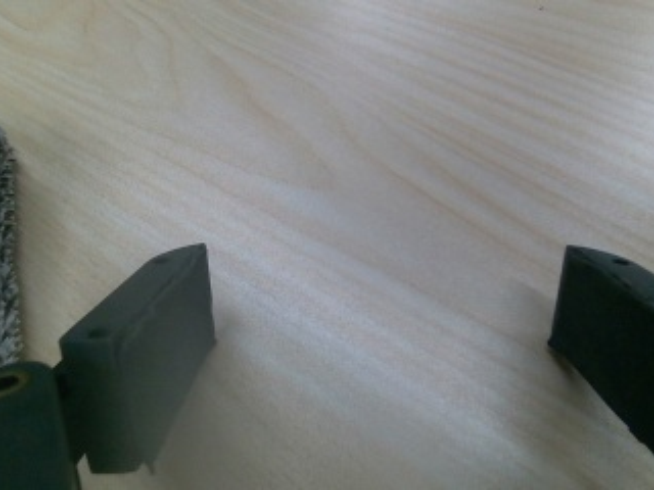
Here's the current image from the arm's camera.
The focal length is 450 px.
Q1. Does the camera see the surface at (x=189, y=58) at a greater distance than the surface at (x=417, y=301)? True or false?
A1. true

Q2. depth of the surface at (x=258, y=450)
Report lengths in millimeters.
A2. about 92 mm

Q3. Compute the norm of the vector from the surface at (x=189, y=58) to the surface at (x=417, y=301). Report lengths in millimeters.
A3. about 112 mm

Q4. How far is it from the surface at (x=21, y=125) over to the surface at (x=197, y=105) in millimeters?
A4. about 54 mm

